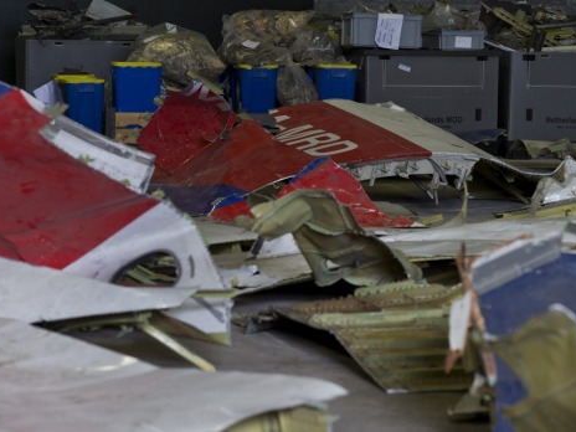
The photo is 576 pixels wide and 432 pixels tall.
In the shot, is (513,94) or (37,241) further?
(513,94)

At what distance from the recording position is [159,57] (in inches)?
420

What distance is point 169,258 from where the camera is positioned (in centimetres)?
539

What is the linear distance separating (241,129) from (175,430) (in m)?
5.11

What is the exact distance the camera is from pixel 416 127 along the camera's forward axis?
330 inches

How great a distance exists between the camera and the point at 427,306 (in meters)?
4.33

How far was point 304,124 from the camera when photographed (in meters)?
8.35

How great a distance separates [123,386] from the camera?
3.36 m

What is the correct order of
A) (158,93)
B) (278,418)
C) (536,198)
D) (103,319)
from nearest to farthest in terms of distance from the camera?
(278,418), (103,319), (536,198), (158,93)

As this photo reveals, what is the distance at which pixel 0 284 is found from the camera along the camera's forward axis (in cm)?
404

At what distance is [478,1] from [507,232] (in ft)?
29.3

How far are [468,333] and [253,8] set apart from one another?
33.2ft

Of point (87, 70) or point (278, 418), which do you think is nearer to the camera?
point (278, 418)

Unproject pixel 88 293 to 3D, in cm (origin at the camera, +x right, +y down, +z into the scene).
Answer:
(-60, 23, 394)

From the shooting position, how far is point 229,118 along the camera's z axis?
26.9 ft

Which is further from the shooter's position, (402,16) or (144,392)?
(402,16)

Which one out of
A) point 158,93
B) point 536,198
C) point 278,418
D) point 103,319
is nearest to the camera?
point 278,418

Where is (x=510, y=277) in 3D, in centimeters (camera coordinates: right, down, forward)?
(56, 16, 332)

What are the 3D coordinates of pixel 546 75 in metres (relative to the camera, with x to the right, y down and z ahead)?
(2.31, -1.26, 11.66)

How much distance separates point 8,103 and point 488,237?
7.11 feet

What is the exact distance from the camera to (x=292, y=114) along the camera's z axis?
8688 mm

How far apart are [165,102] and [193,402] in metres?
5.39

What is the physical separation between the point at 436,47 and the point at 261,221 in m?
7.49
